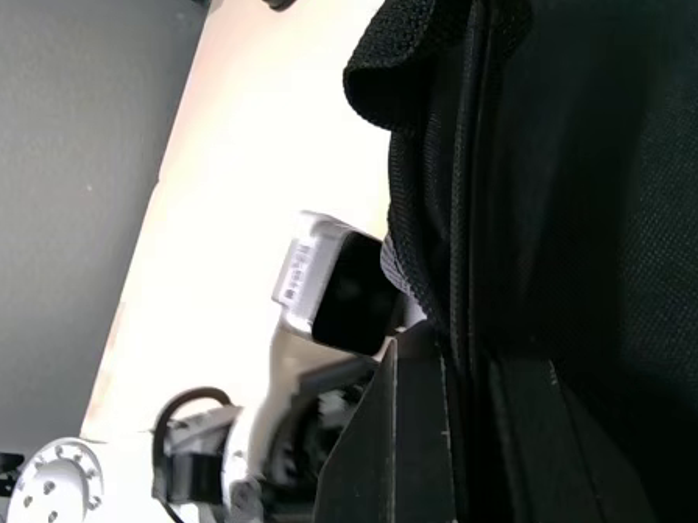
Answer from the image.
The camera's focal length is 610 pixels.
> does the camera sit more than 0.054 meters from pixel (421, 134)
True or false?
True
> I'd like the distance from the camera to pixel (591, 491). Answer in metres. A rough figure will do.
About 0.06 meters
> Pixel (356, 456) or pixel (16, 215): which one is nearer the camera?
Pixel (356, 456)
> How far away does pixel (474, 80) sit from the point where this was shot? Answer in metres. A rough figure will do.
About 0.08 meters
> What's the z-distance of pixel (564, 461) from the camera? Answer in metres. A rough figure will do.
About 0.06 meters
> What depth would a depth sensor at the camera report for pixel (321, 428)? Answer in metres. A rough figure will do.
About 0.19 meters
